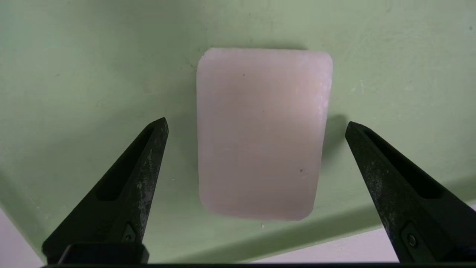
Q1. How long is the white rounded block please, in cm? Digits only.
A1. 8.0

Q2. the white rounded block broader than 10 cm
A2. No.

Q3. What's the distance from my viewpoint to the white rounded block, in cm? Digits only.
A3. 10.6

